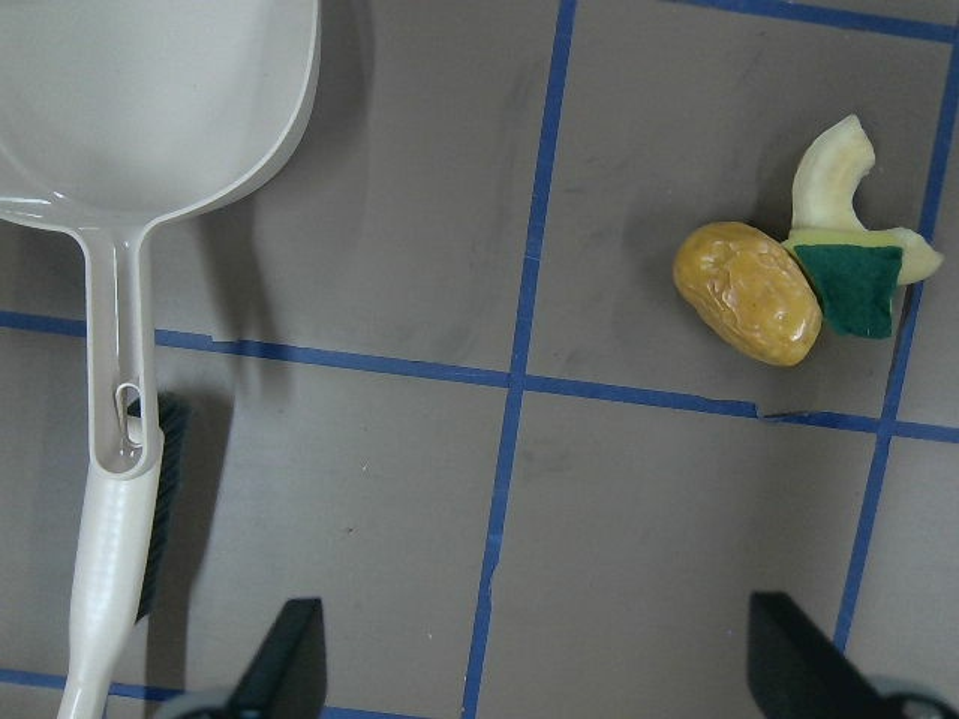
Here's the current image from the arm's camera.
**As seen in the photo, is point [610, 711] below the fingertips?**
Yes

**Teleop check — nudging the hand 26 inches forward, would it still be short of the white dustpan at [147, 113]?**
No

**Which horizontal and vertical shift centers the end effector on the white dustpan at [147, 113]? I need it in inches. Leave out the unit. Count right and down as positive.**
[-8.3, -7.0]

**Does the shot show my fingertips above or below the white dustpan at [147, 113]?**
Below

